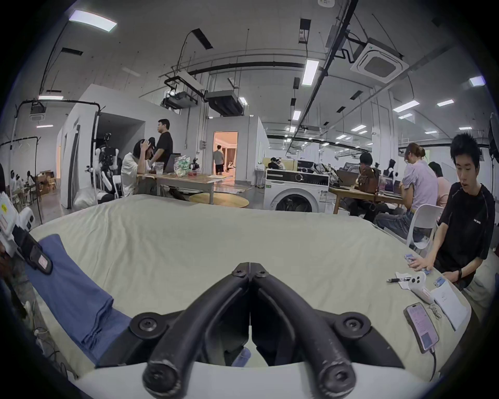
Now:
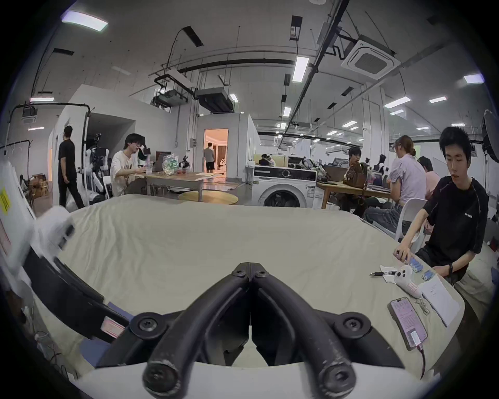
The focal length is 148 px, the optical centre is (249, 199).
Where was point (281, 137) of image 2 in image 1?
[290, 141]
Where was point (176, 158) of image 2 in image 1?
[188, 160]
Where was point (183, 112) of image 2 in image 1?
[192, 114]
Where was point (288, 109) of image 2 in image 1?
[298, 113]
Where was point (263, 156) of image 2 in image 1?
[273, 159]
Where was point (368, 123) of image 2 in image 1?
[377, 127]
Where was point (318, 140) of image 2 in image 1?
[327, 144]
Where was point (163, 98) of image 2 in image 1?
[172, 100]
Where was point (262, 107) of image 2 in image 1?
[271, 110]
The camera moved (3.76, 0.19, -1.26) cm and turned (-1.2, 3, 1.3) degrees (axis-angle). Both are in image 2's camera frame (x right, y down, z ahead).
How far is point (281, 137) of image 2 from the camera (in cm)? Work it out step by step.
In image 1: (290, 141)
Lens distortion: too large to triangulate
Estimated depth ~ 742.5 cm
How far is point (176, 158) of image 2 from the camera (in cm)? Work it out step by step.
In image 1: (188, 160)
Lens distortion: too large to triangulate
Estimated depth ~ 124.7 cm
